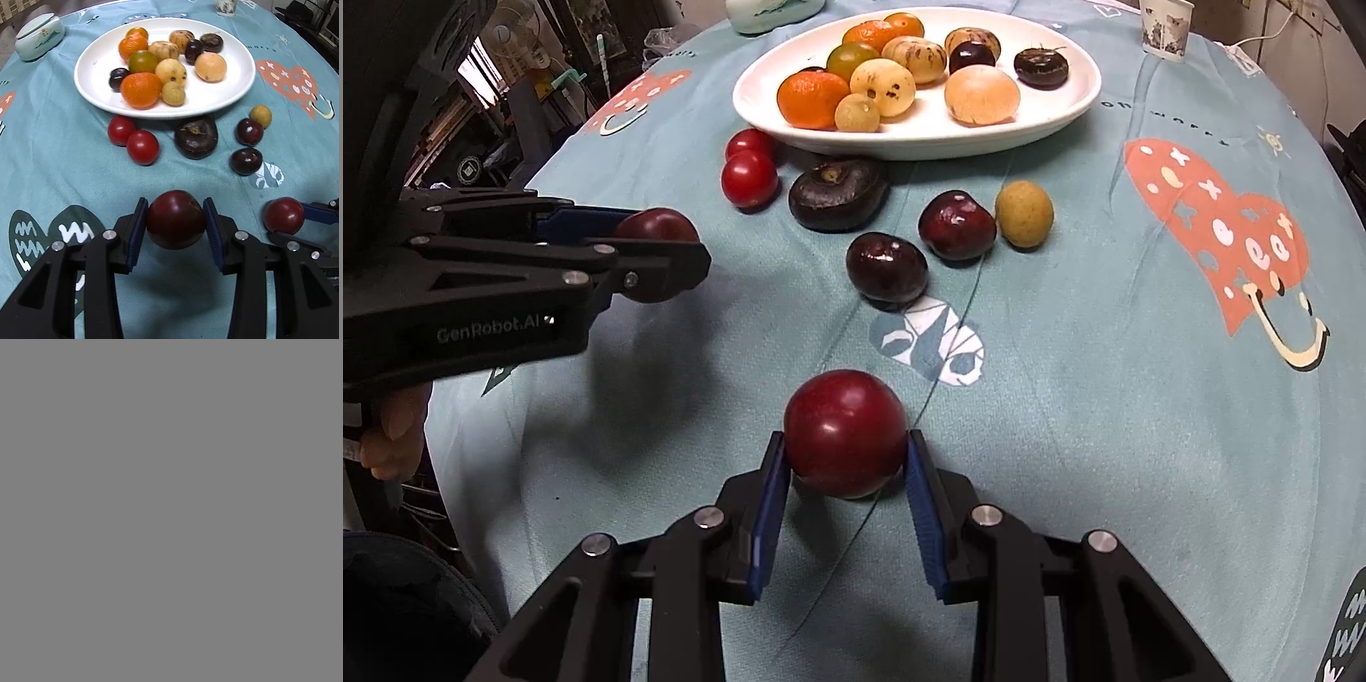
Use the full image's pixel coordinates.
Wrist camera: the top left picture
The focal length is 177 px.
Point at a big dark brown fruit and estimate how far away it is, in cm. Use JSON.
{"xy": [196, 141], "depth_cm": 16.7}
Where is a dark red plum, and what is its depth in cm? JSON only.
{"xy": [176, 222], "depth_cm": 9.9}
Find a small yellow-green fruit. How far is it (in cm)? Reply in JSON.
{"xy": [261, 115], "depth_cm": 18.4}
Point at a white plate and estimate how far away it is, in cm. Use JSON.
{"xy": [234, 94], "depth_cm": 18.2}
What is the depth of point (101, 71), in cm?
22.6
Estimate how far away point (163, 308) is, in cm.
11.2
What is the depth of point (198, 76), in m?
0.22
